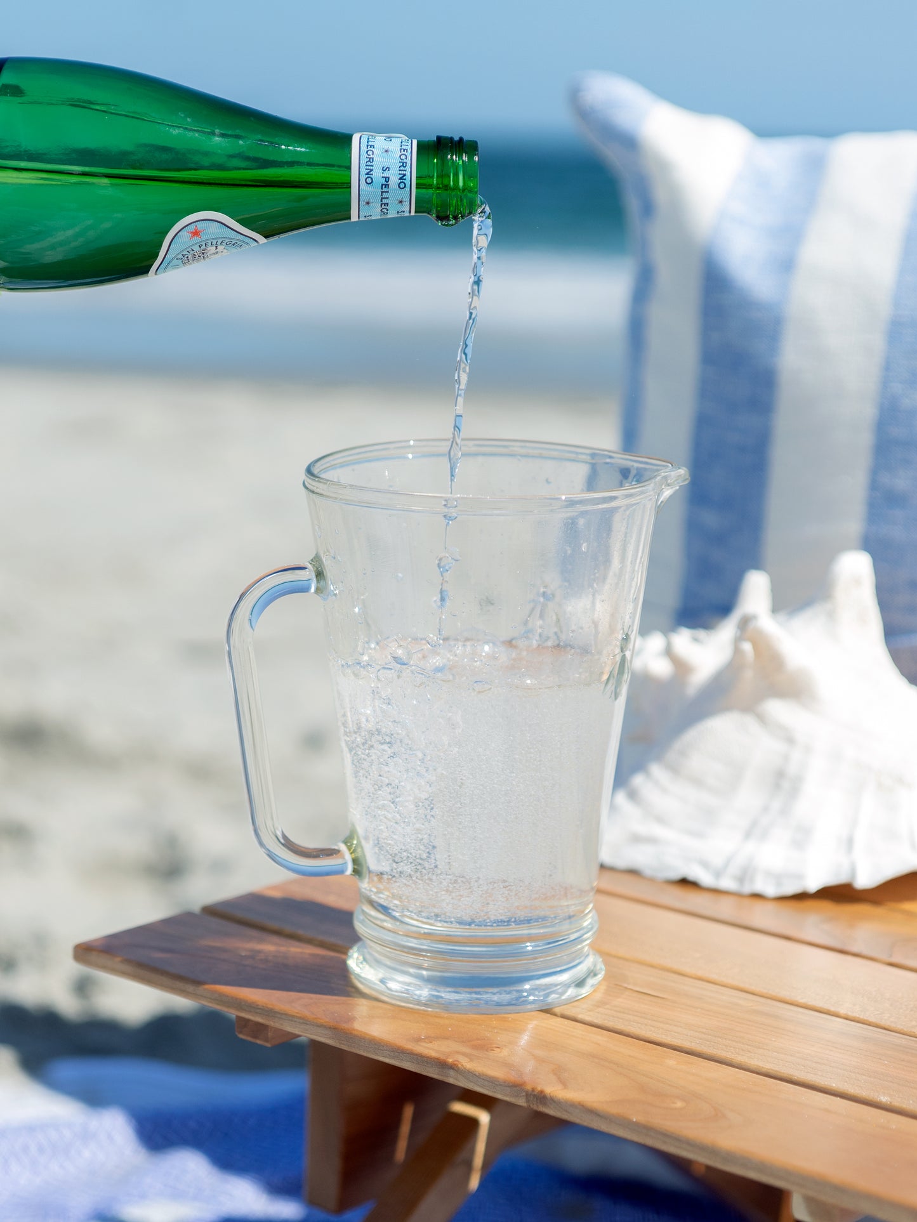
Q1. Does the width of the glass pitcher at pixel 467,705 exceed 23 cm?
A1. no

Q2. Estimate the actual length of the pitcher handle at pixel 258,733. Round it.
A2. 10 cm

Q3. How long do you think the glass pitcher at pixel 467,705 is? Round it.
A3. 18 cm

Q4. Looking at this picture, how long is the pitcher base ring at pixel 472,986? Round it.
A4. 8 cm

